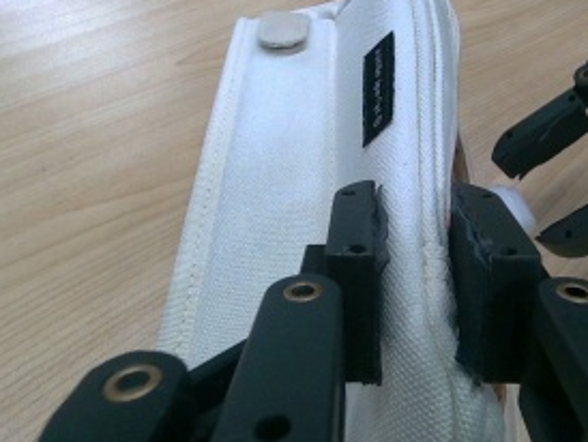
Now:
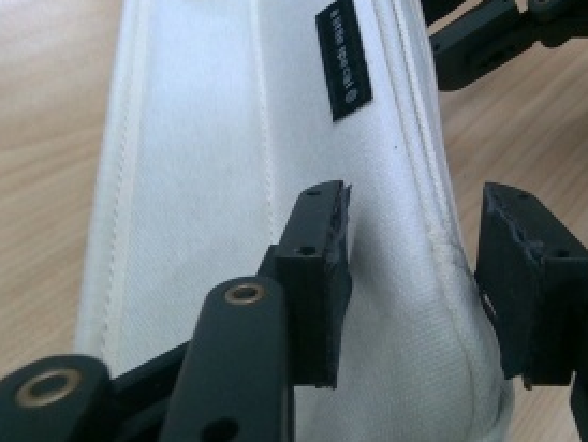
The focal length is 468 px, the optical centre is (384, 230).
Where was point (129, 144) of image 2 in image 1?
[208, 200]
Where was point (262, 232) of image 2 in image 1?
hidden
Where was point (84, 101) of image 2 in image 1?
[167, 159]
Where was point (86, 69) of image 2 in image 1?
[169, 129]
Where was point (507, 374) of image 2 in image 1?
on the gripper
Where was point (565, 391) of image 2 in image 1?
out of view
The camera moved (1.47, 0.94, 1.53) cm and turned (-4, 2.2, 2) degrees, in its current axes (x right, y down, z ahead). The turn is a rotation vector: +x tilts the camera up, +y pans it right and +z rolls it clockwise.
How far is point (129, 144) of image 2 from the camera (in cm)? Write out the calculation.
In image 1: (208, 200)
Lens distortion: small
With the camera's turn undone = (208, 200) rotated by (4, -2.2, -2) degrees = (184, 173)
Parallax in x = 184 - 129 = 55 px
Pixels from centre = 184 - 384 = -200 px
Depth = (focal length × move right - pixels from centre × move ahead) / parallax = (468 × 1.47 - (-200) × 1.53) / 55 = (687.96 - (-306)) / 55 = 993.96 / 55 = 18.1 cm
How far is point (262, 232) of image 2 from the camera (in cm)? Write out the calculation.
In image 1: hidden, so can't triangulate
Depth ≈ 16.7 cm
